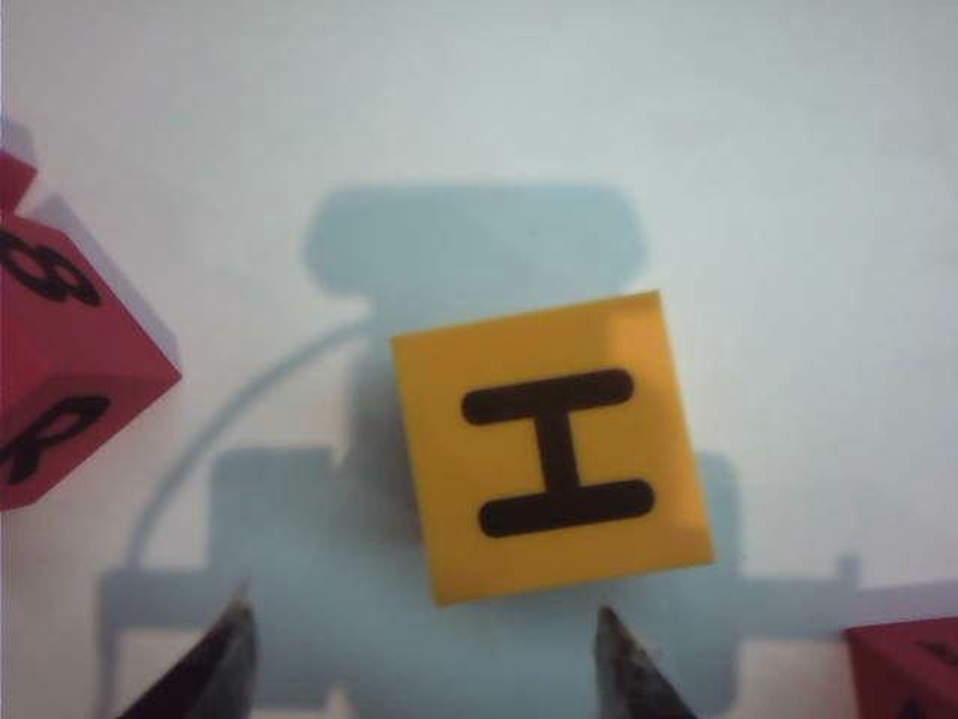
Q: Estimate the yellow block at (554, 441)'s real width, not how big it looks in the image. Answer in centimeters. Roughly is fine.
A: About 5 centimeters
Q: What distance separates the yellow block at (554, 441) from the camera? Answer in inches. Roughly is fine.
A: About 5 inches
